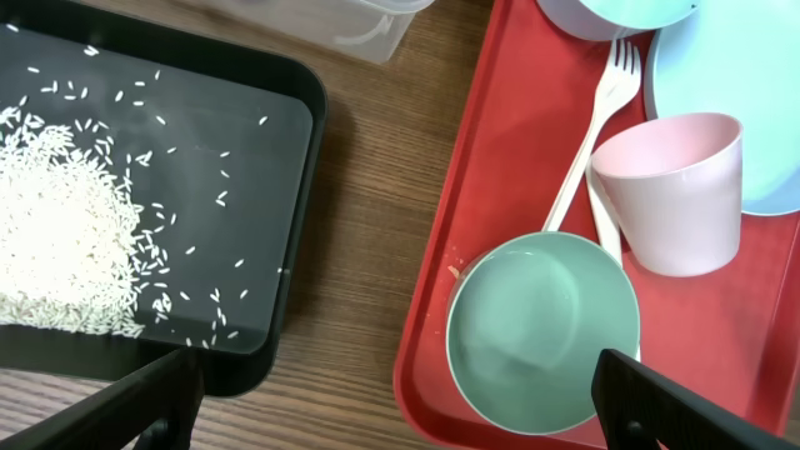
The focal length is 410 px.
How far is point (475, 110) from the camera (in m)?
0.272
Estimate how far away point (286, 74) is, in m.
0.229
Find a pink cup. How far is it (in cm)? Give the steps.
Location: (640, 158)
Opposite edges: (666, 118), (666, 274)
Apparent size = 274 − 118 = 156 px
Real size ≈ 9.8 cm
Distance from the camera = focal length × real size / apparent size = 410 × 9.8 / 156 = 25.8 cm
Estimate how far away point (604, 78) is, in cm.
28.1
